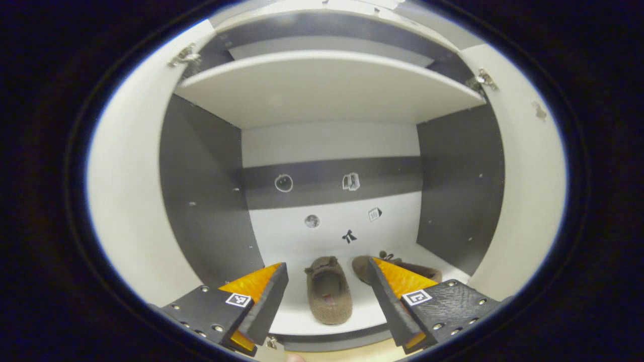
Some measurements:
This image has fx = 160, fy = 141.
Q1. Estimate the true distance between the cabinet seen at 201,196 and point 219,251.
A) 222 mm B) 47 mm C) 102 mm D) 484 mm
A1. C

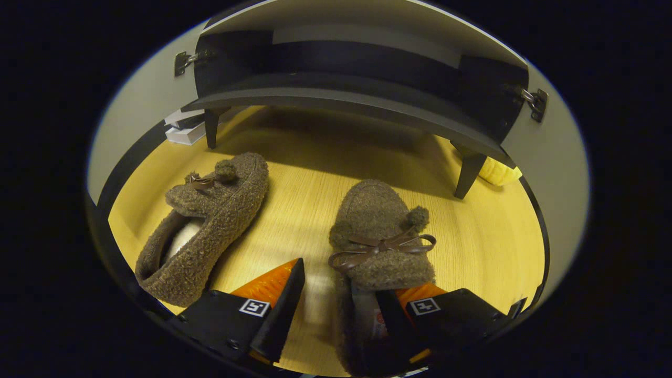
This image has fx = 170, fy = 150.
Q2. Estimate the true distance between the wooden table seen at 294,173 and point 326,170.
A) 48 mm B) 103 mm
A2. A

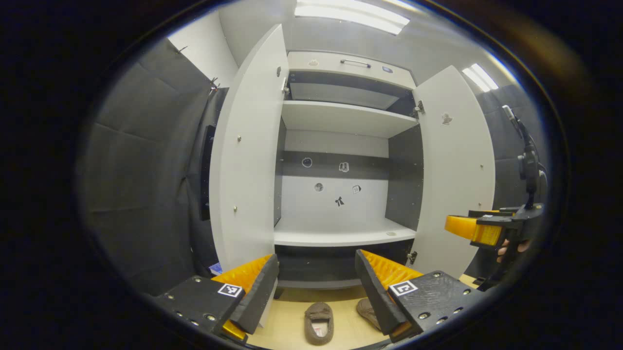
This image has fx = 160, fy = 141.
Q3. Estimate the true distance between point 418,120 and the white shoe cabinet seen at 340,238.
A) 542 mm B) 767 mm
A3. A

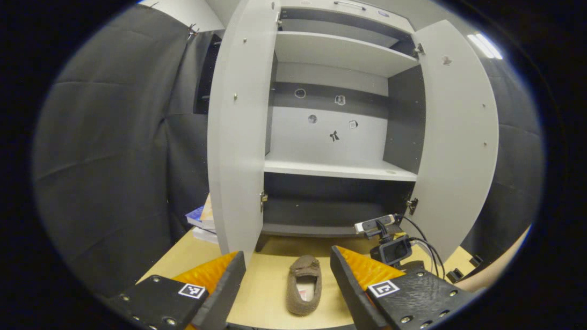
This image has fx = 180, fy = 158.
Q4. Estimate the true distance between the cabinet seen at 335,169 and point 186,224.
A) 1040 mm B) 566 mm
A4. A

